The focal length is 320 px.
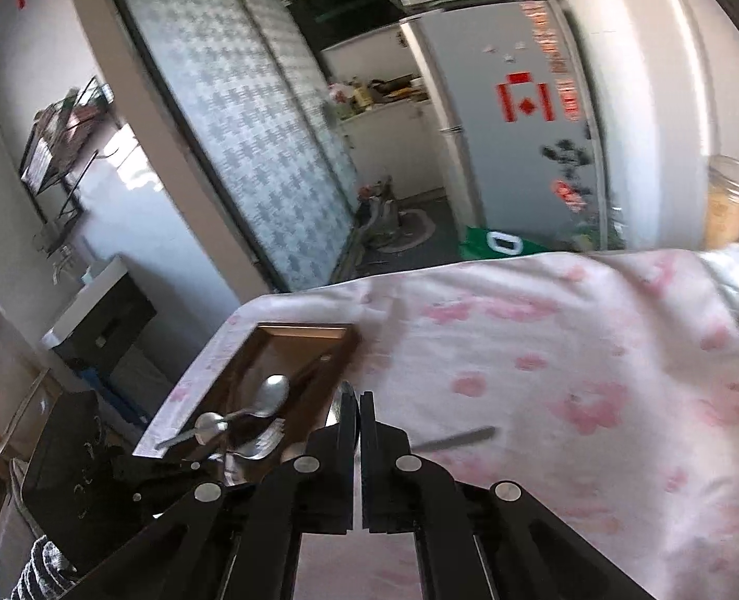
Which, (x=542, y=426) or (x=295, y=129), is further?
(x=295, y=129)

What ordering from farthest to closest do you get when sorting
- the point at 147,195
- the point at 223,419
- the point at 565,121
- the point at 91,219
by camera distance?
the point at 91,219 → the point at 147,195 → the point at 565,121 → the point at 223,419

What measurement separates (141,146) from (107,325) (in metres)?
0.576

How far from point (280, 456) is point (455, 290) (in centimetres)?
28.0

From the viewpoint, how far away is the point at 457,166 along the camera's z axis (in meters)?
0.749

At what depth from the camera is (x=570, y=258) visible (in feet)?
1.100

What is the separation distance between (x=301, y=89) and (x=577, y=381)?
6.487 ft

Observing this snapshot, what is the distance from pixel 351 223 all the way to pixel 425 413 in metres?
1.681

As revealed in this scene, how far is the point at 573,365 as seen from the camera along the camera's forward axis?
246 mm

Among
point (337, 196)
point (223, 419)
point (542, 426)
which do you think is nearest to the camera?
point (542, 426)

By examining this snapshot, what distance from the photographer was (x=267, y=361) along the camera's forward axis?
415mm

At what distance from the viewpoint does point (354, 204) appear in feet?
6.430

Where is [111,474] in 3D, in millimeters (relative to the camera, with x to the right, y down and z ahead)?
(-166, 111, 132)

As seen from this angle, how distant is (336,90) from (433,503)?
2275mm

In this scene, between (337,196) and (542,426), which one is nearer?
(542,426)

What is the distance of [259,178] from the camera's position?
1.097 metres

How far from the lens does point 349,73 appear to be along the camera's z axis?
78.24 inches

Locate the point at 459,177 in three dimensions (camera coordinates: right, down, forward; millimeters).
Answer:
(235, -320, 771)

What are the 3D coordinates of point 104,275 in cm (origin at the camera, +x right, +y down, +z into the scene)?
(-84.4, -9.3, 76.2)

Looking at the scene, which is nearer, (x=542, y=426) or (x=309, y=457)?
(x=309, y=457)

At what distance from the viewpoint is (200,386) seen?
1.462 ft

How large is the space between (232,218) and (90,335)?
1.979 feet

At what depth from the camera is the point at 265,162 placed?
1141mm
